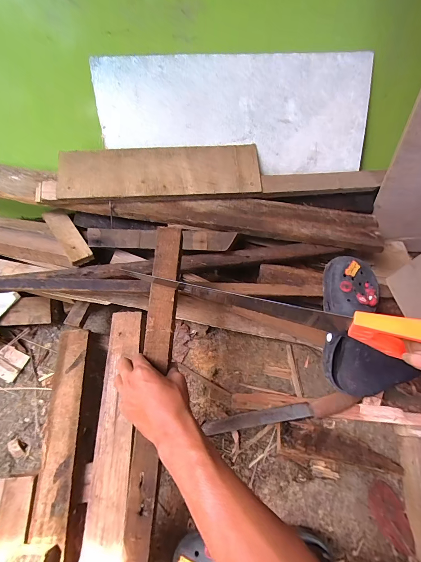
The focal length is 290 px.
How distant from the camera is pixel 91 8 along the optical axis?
57.8cm

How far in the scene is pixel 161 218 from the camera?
0.61 m

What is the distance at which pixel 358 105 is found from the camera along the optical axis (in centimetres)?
63.0

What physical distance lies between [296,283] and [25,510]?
24.68 inches

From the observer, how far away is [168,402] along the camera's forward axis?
349mm

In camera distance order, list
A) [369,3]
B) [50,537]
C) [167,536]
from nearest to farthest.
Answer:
[50,537] → [167,536] → [369,3]

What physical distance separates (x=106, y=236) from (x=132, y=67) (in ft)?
1.21

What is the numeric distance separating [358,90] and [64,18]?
0.65 metres

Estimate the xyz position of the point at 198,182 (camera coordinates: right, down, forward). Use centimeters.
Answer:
(-2.5, -21.5, 62.2)

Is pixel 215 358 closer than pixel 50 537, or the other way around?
pixel 50 537

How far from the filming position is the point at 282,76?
0.61m

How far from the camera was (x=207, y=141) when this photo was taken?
658 millimetres

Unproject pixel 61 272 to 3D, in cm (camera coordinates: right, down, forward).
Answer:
(-29.9, -1.7, 57.3)

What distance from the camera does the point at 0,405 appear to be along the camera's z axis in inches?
24.13

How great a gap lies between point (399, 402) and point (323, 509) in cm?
26.7

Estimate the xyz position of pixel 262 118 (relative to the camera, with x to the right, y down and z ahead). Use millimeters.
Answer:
(117, -367, 645)

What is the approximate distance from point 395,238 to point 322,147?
0.30 m

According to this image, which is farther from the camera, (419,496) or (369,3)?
(369,3)

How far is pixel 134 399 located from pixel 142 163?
48.4 cm

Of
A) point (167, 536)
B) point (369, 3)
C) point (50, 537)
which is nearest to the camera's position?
point (50, 537)

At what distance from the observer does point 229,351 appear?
660 mm

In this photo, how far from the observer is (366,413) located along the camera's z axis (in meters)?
0.58

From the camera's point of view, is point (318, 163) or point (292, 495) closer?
point (292, 495)
